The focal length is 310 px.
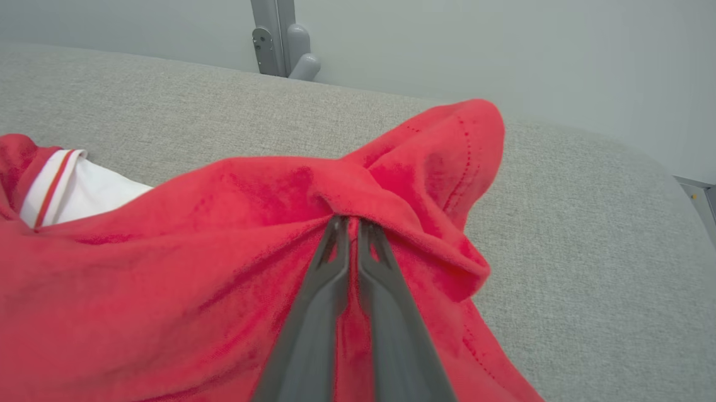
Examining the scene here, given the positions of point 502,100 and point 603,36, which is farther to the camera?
point 502,100

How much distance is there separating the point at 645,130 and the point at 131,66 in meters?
0.828

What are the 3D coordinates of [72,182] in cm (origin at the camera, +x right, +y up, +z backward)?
(-18.6, 1.2, -18.8)

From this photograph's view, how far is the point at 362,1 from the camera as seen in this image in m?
0.484

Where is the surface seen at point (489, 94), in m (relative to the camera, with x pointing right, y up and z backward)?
(0.244, 0.198, -0.586)

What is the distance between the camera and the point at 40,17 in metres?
0.549

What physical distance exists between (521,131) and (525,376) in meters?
0.212

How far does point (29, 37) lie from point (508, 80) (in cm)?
97.6

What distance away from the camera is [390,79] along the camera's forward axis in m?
0.593

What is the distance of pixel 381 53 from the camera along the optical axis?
553 millimetres

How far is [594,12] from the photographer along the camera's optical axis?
44.8 cm

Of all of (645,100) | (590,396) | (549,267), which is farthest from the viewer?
(645,100)

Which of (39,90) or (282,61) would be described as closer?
(39,90)

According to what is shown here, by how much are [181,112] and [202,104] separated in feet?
0.059

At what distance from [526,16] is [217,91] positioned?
46.3 cm

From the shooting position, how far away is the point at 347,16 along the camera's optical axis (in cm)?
50.6

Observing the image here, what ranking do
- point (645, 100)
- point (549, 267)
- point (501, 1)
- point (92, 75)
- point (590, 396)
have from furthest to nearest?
point (645, 100), point (501, 1), point (92, 75), point (549, 267), point (590, 396)

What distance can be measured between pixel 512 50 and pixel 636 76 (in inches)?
8.27

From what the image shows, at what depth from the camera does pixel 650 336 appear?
0.678 ft

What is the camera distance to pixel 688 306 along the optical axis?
226mm

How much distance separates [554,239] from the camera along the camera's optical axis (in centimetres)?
23.1

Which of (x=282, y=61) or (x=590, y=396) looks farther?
(x=282, y=61)

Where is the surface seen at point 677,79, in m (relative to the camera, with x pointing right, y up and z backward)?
(0.525, 0.200, -0.507)
